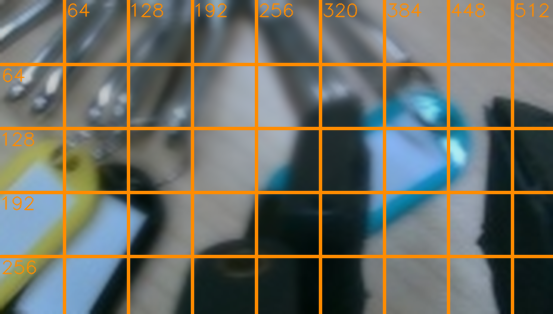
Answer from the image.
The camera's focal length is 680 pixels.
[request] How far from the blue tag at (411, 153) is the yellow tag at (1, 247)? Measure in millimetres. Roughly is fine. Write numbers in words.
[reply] eighty-six millimetres
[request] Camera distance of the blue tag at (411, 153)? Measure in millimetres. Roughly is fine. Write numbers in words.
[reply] one hundred forty-five millimetres
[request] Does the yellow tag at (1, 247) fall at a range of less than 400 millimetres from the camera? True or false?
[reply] true
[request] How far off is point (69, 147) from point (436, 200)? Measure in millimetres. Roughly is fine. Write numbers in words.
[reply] eighty millimetres
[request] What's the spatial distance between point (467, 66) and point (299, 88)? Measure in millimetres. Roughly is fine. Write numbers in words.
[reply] thirty-nine millimetres
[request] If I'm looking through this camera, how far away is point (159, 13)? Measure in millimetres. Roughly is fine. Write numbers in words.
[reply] one hundred fifty-nine millimetres
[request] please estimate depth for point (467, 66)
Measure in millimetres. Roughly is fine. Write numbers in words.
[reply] one hundred fifty-two millimetres
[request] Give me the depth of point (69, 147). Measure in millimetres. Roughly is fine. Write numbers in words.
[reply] one hundred fifty-one millimetres
